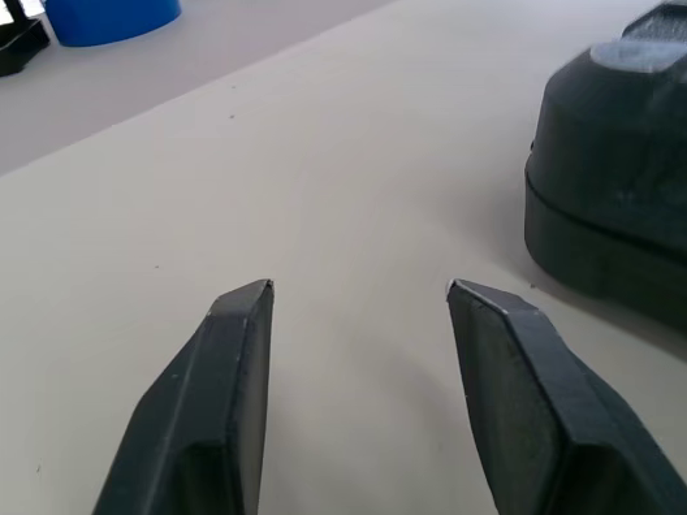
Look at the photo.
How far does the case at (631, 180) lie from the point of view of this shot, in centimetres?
13.2 centimetres
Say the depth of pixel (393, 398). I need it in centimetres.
12.0 centimetres
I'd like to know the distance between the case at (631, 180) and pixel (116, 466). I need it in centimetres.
13.1 centimetres
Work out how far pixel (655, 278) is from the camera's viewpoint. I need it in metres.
0.133 metres
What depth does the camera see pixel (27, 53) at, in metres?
0.424 metres
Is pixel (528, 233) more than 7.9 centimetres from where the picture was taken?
yes
